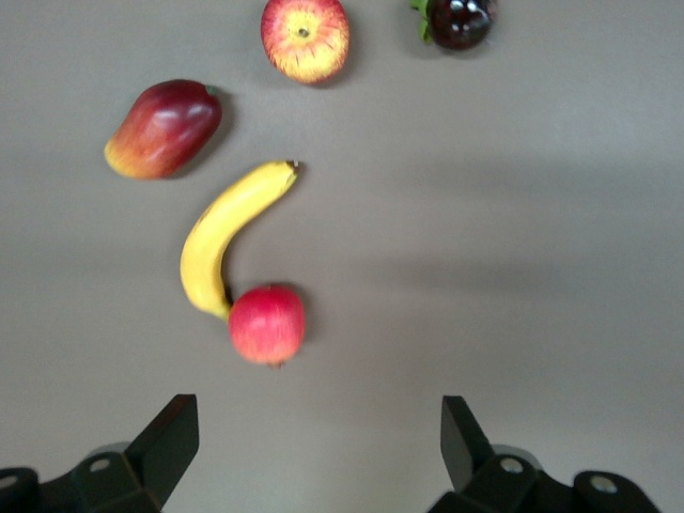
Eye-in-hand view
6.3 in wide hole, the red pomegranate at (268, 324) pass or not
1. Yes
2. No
1.
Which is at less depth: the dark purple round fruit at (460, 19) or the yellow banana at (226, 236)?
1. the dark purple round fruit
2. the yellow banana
1.
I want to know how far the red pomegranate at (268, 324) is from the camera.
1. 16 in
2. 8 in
1.
